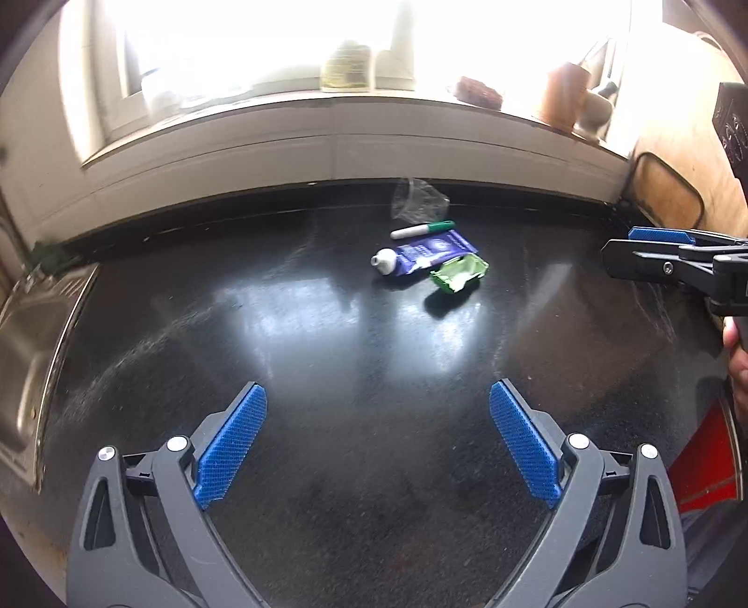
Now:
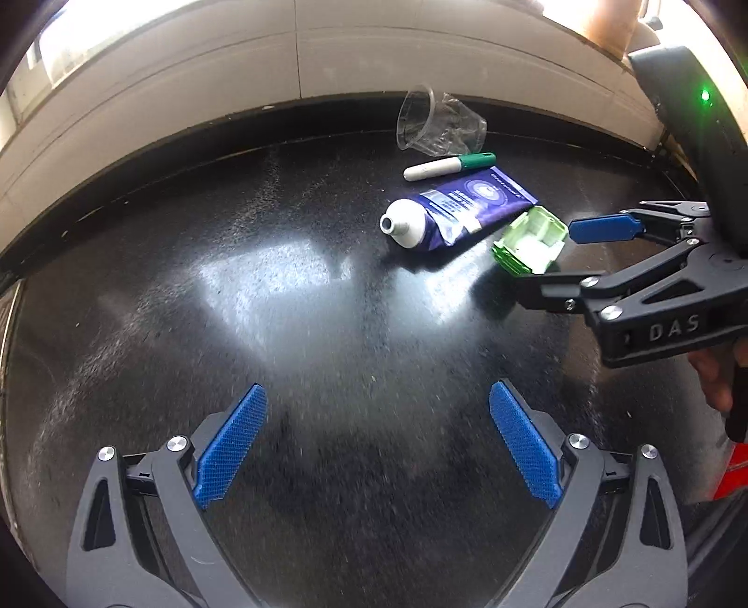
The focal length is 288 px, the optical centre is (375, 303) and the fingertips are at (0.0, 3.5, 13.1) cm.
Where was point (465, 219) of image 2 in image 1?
[421, 261]
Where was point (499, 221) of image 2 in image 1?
[442, 262]
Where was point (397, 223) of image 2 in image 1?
[380, 260]
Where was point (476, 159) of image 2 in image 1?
[439, 225]
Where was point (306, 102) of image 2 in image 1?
[337, 182]
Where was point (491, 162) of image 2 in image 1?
[450, 227]
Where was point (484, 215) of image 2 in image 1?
[435, 259]
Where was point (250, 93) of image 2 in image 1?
[301, 172]
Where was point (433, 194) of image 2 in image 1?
[406, 247]
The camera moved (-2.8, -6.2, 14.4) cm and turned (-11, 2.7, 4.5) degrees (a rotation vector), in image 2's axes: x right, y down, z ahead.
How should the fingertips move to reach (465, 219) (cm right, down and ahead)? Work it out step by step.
In image 1: (421, 261)
Lens distortion: too large to triangulate
Estimated depth: about 17.9 cm
Right of the camera: about 6.0 cm
Down from the camera: about -5.6 cm
Offset = (right, down, depth) - fingertips = (6.0, -5.6, 17.9) - (0.0, 3.5, 13.1) = (6.0, -9.1, 4.8) cm
Is that point where the fingertips would close? no
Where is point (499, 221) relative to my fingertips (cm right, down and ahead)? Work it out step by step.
In image 1: (442, 262)
Lens distortion: too large to triangulate
Estimated depth: about 19.9 cm
Right of the camera: about 9.5 cm
Down from the camera: about -6.3 cm
Offset = (right, down, depth) - fingertips = (9.5, -6.3, 19.9) - (0.0, 3.5, 13.1) = (9.5, -9.8, 6.8) cm
Is that point where the fingertips would close? no
